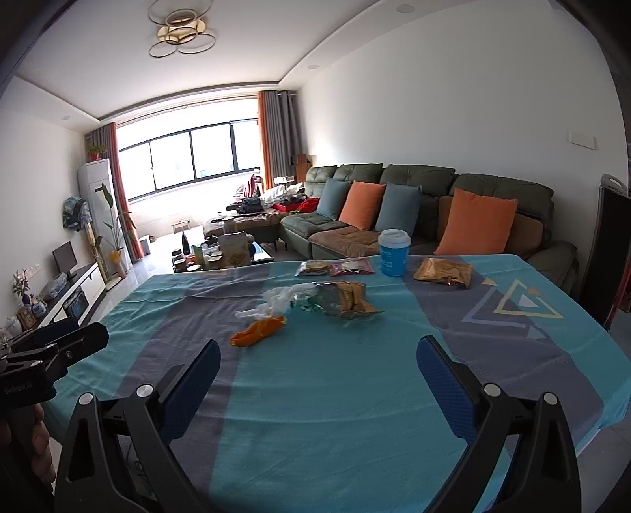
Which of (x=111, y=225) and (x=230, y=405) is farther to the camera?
(x=111, y=225)

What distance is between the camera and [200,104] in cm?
294.6

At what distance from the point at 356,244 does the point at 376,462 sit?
1.434 meters

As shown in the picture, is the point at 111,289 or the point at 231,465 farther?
the point at 111,289

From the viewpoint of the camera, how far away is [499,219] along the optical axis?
3.130 ft

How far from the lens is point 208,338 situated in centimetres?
31.9

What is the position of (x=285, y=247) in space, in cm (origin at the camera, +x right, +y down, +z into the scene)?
(-38.0, -30.3, 281.5)

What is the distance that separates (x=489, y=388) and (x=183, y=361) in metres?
0.331

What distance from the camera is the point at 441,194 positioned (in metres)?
1.473

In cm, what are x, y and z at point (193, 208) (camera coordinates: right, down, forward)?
(-270.4, -140.9, 466.6)

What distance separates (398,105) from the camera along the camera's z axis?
1.759m

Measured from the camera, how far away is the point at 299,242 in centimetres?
220.8

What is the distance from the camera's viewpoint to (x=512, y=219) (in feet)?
3.017

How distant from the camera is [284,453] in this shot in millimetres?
166

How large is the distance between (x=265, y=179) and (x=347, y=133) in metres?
1.722

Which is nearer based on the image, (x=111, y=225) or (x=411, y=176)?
(x=411, y=176)

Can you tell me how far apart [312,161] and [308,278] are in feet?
11.848
